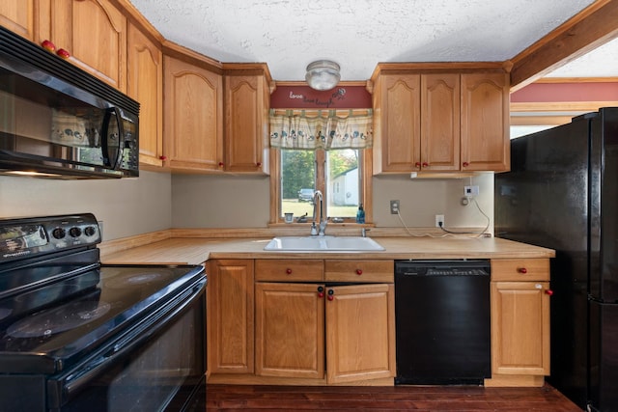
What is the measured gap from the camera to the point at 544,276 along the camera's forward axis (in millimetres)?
1784

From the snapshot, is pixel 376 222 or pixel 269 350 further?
pixel 376 222

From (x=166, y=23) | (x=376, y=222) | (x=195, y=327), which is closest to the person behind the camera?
(x=195, y=327)

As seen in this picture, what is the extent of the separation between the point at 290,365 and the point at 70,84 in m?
1.73

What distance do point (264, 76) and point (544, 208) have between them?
2077mm

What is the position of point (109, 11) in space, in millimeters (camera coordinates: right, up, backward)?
(-945, 924, -1417)

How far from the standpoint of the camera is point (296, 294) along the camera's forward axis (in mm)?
1788

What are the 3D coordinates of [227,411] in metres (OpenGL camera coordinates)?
(-0.46, -1.15, -1.68)

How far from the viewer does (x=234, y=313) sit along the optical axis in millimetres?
1801

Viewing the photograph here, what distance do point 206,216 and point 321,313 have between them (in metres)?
1.29

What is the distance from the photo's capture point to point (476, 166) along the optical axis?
214cm

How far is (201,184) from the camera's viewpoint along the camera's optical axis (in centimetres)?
249

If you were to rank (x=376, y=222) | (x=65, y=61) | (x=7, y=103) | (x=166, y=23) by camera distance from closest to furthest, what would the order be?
(x=7, y=103)
(x=65, y=61)
(x=166, y=23)
(x=376, y=222)

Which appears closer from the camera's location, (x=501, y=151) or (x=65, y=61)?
(x=65, y=61)

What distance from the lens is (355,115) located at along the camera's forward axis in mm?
2467

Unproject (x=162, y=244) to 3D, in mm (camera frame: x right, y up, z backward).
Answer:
(-1023, -270, -2092)

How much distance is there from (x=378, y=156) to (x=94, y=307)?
1953mm

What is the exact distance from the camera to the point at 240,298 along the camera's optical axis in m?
1.80

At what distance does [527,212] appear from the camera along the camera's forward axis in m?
2.03

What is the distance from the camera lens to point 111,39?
143 cm

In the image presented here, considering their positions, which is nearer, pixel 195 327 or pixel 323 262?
pixel 195 327

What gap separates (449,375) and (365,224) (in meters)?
1.17

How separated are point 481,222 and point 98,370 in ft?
8.61
